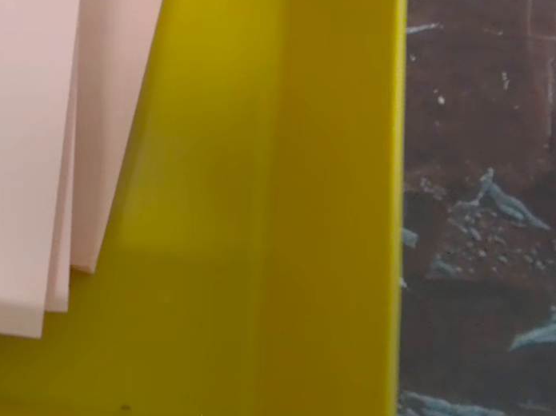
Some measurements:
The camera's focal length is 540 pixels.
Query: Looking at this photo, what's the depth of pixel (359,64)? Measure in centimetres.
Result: Around 12 cm.
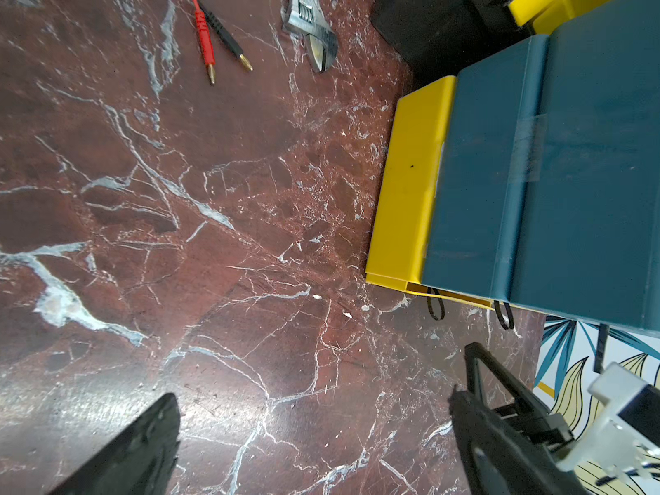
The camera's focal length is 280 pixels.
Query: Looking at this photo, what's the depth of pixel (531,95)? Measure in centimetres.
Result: Around 22 cm.
